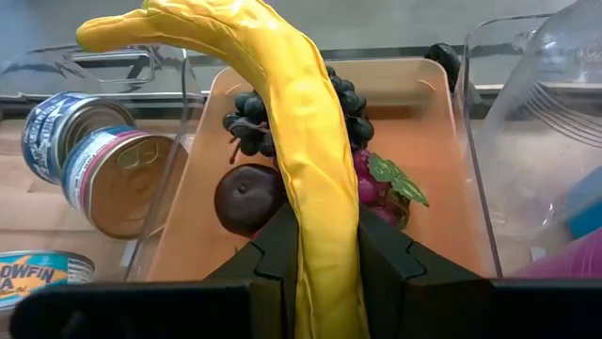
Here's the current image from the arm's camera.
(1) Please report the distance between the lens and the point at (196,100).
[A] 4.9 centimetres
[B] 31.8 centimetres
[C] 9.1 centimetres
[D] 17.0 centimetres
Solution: B
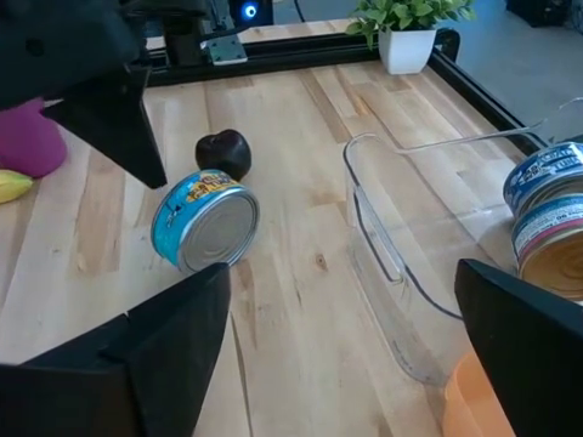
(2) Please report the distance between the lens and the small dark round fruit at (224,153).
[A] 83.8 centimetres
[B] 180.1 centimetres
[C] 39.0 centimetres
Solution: C
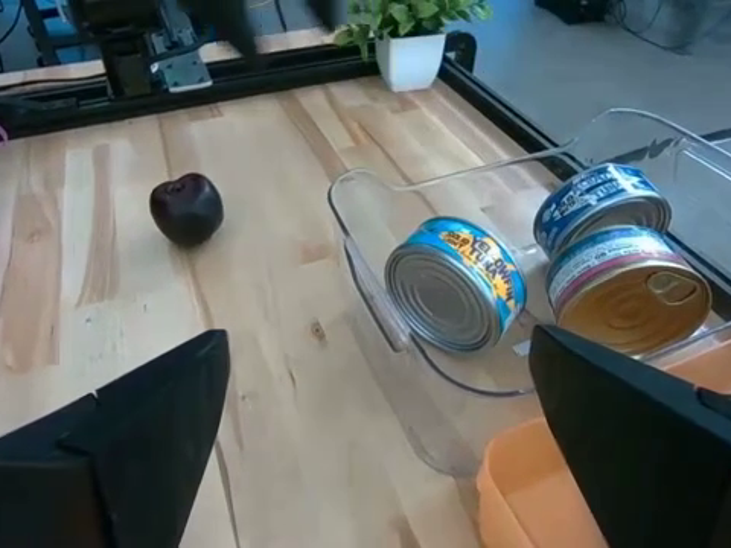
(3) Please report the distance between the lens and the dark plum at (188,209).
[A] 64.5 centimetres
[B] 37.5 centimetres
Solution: B
